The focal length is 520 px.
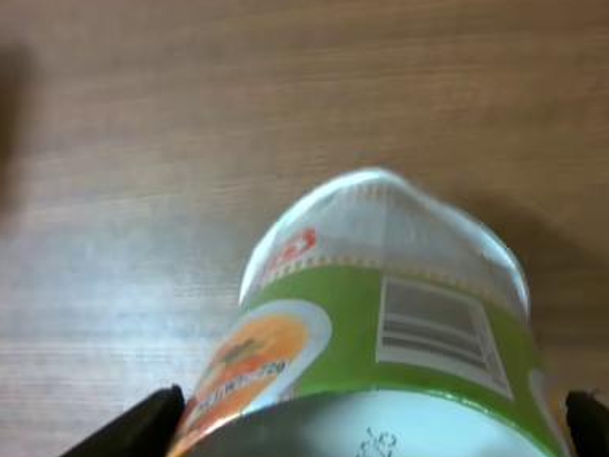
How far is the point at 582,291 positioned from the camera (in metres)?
0.170

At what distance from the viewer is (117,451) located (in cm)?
7.4

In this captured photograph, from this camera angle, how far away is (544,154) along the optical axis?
0.186m

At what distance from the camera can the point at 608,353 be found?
0.163 metres

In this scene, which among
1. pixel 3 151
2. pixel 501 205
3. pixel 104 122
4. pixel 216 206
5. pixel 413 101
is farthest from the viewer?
pixel 3 151

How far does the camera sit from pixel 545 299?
0.572ft

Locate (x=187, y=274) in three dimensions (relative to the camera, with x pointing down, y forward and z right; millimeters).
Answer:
(20, 233, -49)

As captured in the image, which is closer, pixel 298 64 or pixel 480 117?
pixel 480 117

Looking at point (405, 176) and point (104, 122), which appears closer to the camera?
point (405, 176)

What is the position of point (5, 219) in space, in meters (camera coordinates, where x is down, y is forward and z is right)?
(-0.004, 0.281, -0.148)

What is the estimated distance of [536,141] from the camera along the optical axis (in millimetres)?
188

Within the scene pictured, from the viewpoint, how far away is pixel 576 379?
165 millimetres

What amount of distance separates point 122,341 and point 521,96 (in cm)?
19.7

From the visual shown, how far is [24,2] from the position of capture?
0.314 m

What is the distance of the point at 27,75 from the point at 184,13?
3.82 inches

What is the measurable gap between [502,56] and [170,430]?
18.2cm

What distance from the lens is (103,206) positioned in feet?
0.850

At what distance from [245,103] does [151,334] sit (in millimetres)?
110

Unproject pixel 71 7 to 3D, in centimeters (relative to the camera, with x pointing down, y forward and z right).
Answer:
(-12.0, 29.9, -12.5)

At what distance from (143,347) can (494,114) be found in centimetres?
17.6

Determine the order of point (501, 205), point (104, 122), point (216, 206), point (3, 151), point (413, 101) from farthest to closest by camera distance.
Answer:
1. point (3, 151)
2. point (104, 122)
3. point (216, 206)
4. point (413, 101)
5. point (501, 205)

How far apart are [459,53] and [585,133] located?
0.061m

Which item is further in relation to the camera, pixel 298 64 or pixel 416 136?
pixel 298 64
